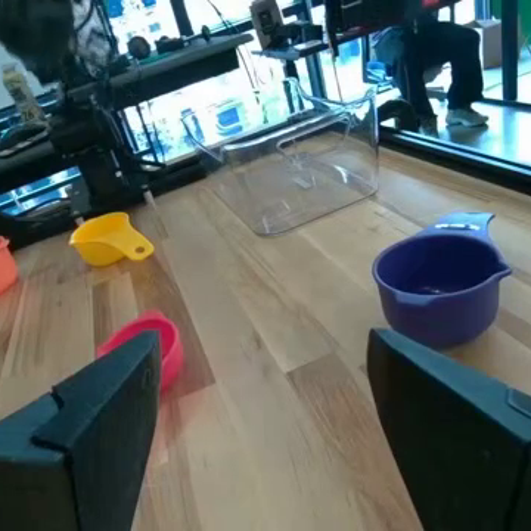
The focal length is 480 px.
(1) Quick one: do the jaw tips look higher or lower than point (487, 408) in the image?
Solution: higher
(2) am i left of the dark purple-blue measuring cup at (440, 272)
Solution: yep
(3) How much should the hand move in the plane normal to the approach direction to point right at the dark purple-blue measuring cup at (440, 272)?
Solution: right 139 millimetres, down 64 millimetres
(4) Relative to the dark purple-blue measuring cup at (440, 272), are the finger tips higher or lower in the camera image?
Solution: lower
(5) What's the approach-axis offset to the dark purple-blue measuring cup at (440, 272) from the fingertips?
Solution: 217 millimetres
